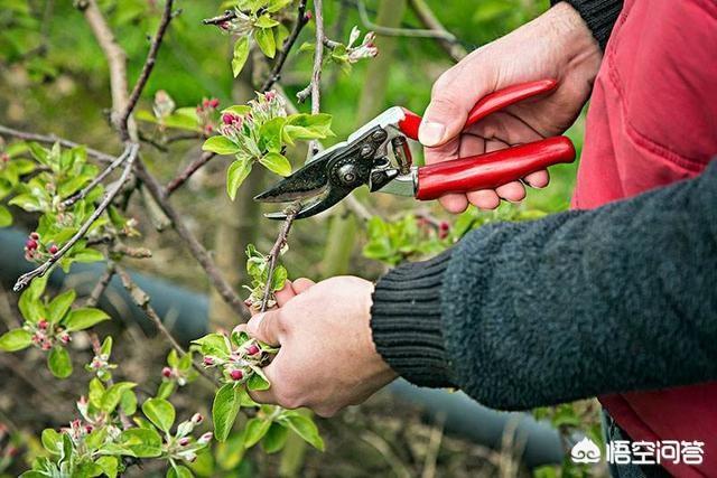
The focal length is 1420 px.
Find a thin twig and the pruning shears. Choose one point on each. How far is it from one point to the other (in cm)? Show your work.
Thin twig: at (83, 227), depth ≈ 95.1 cm
Pruning shears: at (396, 162), depth ≈ 99.9 cm
Gap across the image ≈ 21.5 cm
Depth gap = 99.9 - 95.1 = 4.8 cm
Distance = √(gap across the image² + depth gap²) = √(21.5² + 4.8²) = 22.0 cm
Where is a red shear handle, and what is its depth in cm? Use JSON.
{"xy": [492, 168], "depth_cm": 99.2}
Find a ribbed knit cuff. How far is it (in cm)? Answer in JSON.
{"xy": [412, 321], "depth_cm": 81.6}
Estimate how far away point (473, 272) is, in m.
0.80
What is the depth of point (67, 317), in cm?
105.1
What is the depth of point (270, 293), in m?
0.92
